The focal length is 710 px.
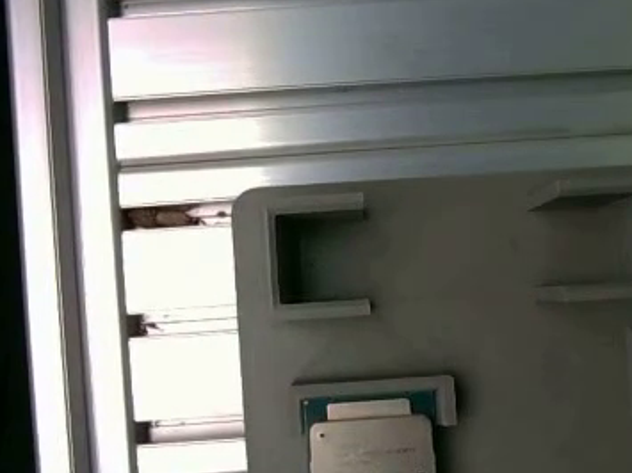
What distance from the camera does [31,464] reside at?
1103 mm

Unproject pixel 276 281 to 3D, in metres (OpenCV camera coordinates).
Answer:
(-0.012, 0.014, 0.218)

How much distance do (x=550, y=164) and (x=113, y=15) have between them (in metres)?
0.175

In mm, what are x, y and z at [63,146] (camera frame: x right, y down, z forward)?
(-94, -33, 272)

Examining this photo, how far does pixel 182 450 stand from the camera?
0.262m

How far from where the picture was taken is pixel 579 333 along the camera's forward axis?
0.249 metres

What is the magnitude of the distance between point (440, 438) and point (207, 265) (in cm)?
10.7

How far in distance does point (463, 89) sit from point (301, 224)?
80 mm

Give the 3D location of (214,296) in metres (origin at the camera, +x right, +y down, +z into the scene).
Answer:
(-0.037, 0.022, 0.265)

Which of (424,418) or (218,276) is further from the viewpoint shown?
(218,276)

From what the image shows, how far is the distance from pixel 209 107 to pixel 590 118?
0.143 m

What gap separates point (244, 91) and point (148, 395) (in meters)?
0.118

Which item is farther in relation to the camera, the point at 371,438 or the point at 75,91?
the point at 75,91

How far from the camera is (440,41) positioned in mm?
266

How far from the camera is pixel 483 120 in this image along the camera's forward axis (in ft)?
0.864

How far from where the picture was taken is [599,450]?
247 mm

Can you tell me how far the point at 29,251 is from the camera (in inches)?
10.56

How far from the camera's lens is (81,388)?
267 mm

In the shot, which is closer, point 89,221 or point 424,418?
point 424,418

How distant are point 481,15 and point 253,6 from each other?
0.281ft

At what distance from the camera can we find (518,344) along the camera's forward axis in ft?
0.822
